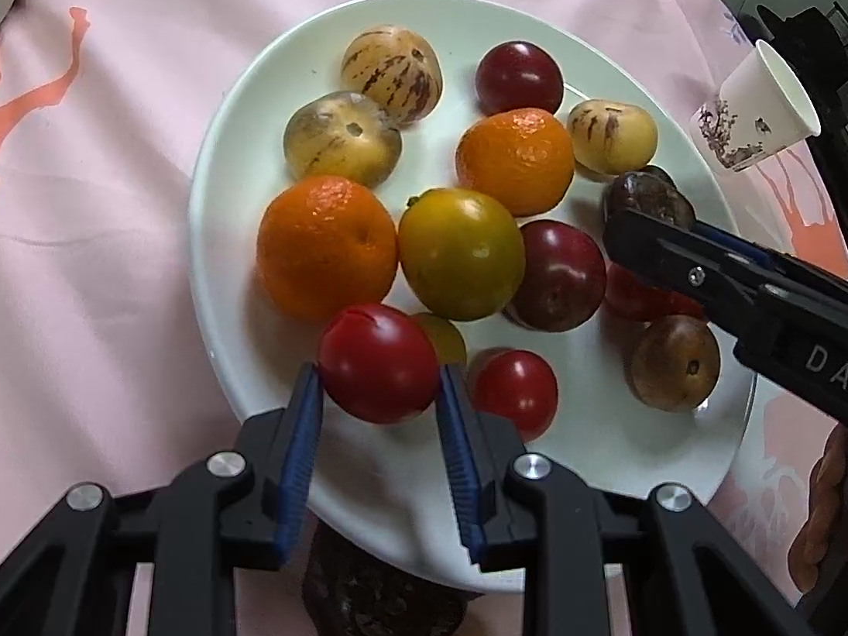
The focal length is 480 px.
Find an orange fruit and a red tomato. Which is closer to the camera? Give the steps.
Orange fruit: at (327, 240), depth ~ 13.2 cm
Red tomato: at (375, 359), depth ~ 11.0 cm
Compare the depths: 11.0 < 13.2
Closer to the camera: red tomato
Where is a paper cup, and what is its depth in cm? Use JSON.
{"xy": [762, 111], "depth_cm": 21.3}
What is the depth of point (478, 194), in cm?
14.4
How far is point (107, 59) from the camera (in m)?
0.177
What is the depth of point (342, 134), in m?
0.157
